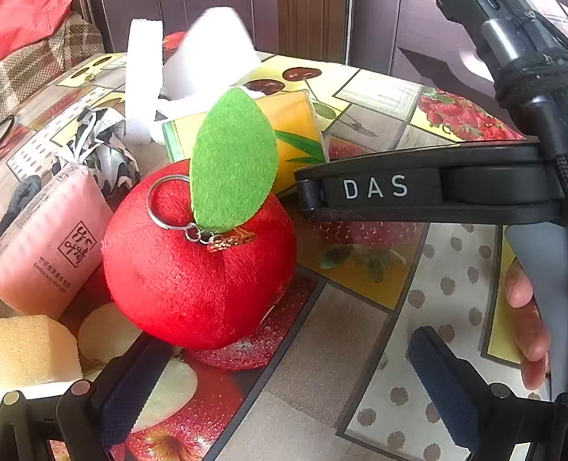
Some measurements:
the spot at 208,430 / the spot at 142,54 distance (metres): 0.186
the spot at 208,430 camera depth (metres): 0.086
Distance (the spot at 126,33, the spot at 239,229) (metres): 0.814
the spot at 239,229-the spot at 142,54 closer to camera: spot at 239,229
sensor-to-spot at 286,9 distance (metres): 0.346
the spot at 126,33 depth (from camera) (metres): 0.545
